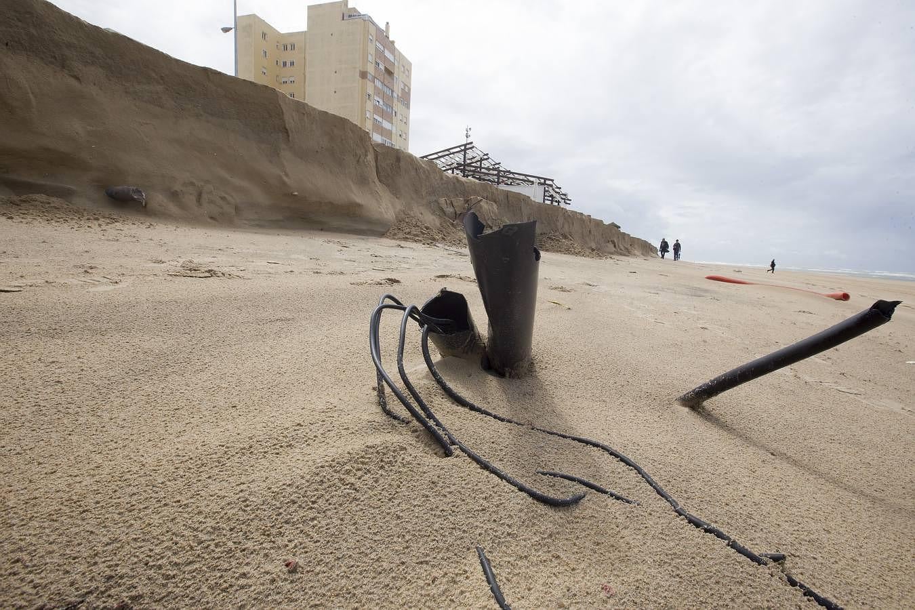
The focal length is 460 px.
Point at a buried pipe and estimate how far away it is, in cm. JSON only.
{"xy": [792, 353], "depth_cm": 119.5}
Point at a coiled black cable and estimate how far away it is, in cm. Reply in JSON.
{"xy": [429, 413], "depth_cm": 109.9}
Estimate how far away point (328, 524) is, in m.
0.896
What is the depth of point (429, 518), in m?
0.927
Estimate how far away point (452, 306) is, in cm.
138.2
